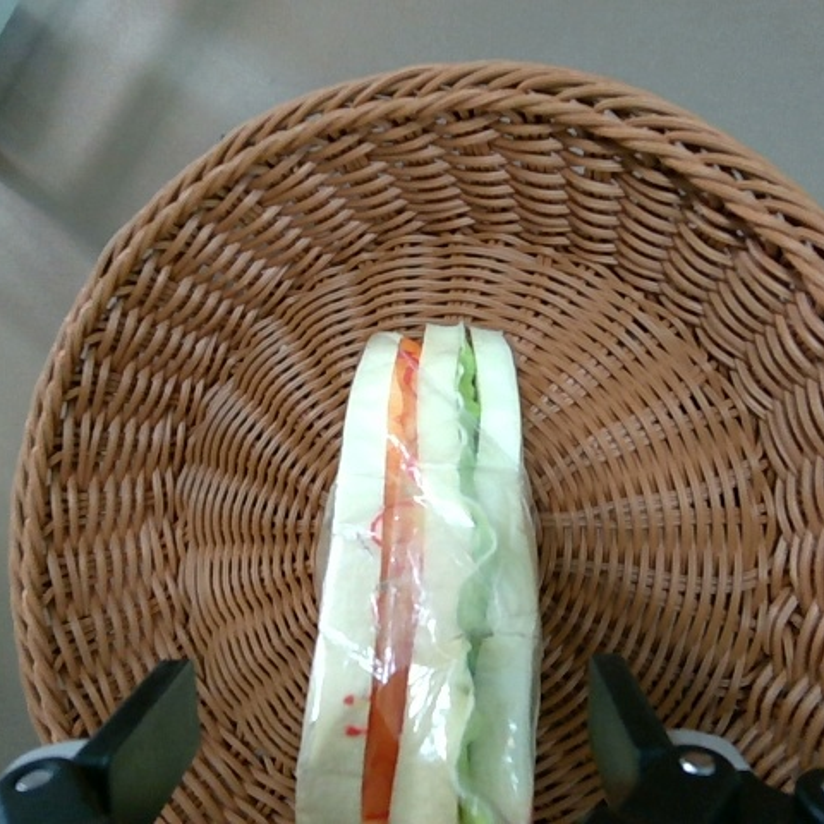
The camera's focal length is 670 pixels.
Input: Work out the vector from the gripper's fingertips to the sandwich, giving x, y, z in m along the camera axes x right, y down, z forward.
Output: (0.008, 0.008, -0.031)
